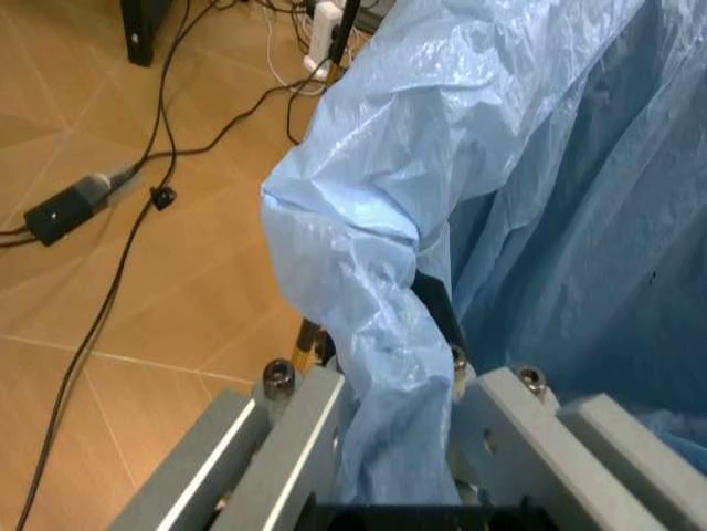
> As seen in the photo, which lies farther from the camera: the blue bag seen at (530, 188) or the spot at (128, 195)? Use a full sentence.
Measured from the camera, the farther of the blue bag seen at (530, 188) and the spot at (128, 195) is the spot at (128, 195).
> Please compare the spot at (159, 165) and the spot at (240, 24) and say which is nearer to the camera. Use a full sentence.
Of the spot at (159, 165) and the spot at (240, 24), the camera is closer to the spot at (159, 165).
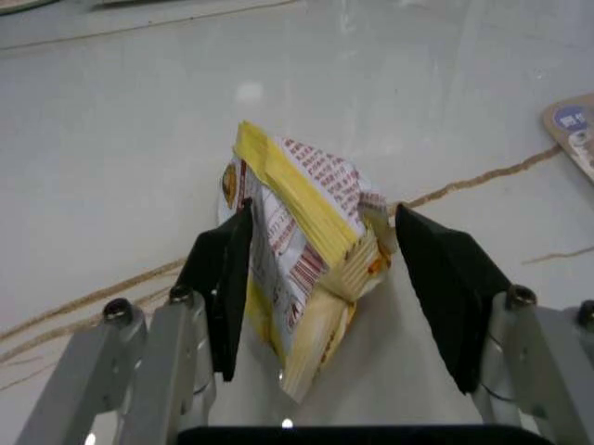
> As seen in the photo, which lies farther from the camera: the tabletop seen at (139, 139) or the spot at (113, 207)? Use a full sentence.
Measured from the camera, the farther of the tabletop seen at (139, 139) and the spot at (113, 207) is the tabletop seen at (139, 139).
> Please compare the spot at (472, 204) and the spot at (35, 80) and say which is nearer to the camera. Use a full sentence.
Of the spot at (472, 204) and the spot at (35, 80), the camera is closer to the spot at (472, 204).
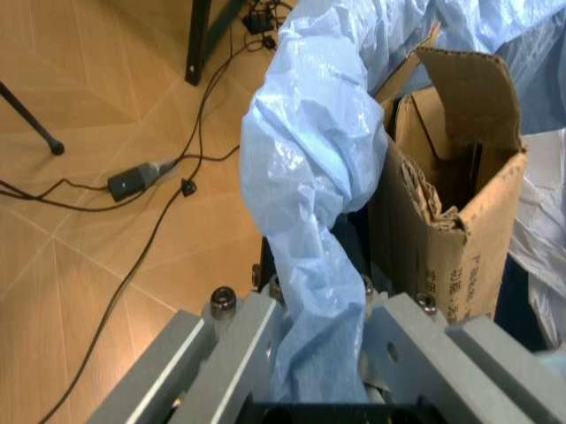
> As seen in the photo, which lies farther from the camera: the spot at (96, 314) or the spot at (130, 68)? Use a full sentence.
Measured from the camera, the farther of the spot at (96, 314) and the spot at (130, 68) is the spot at (130, 68).
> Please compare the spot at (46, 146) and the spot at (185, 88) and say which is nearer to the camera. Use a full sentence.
Of the spot at (46, 146) and the spot at (185, 88), the camera is closer to the spot at (46, 146).
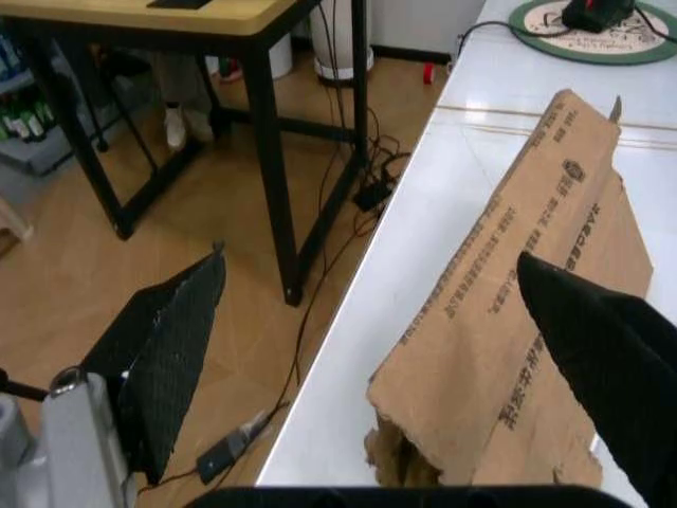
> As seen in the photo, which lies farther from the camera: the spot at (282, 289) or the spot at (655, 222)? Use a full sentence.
Measured from the camera, the farther of the spot at (282, 289) and the spot at (655, 222) is the spot at (282, 289).
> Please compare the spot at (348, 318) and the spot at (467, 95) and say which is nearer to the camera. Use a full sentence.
Of the spot at (348, 318) and the spot at (467, 95), the camera is closer to the spot at (348, 318).
